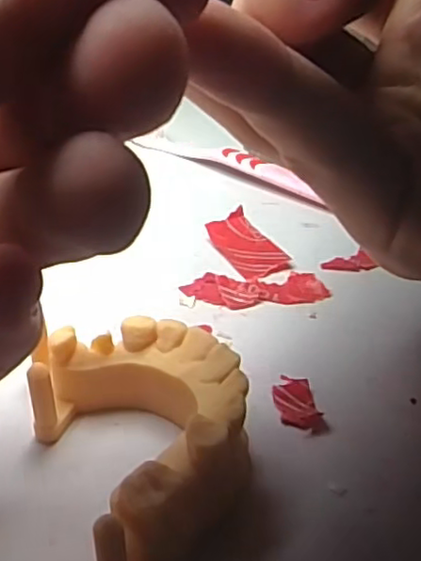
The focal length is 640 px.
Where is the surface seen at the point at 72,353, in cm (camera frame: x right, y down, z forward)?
(-3.1, 1.6, 14.3)

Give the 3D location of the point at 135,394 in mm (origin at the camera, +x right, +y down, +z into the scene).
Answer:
(-18, 27, 149)

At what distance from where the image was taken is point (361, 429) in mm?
144

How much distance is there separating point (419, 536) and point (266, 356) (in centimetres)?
6.0

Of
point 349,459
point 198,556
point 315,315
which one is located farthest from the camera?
point 315,315

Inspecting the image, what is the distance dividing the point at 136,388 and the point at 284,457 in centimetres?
3.8

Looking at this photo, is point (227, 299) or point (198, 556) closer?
point (198, 556)

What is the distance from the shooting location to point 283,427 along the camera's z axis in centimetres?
14.5

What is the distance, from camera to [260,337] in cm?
17.5

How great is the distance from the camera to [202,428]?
0.382ft

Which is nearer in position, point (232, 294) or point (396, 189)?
point (396, 189)

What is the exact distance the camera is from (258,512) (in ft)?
0.409

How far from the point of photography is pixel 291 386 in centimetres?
15.4

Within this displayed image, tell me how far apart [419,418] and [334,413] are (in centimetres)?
1.9

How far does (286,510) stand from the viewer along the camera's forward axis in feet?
0.411

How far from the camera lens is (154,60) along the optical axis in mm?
75

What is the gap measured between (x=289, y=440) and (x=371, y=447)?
0.017 m

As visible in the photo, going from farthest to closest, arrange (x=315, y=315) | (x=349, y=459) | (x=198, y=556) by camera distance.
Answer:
(x=315, y=315) > (x=349, y=459) > (x=198, y=556)

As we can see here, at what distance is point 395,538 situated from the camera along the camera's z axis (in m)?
0.120

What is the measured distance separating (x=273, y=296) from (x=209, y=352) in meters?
0.057

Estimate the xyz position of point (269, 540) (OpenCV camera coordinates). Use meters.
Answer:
(0.011, 0.048, 0.119)

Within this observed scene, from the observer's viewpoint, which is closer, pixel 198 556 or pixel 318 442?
pixel 198 556

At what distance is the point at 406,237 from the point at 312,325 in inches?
2.32
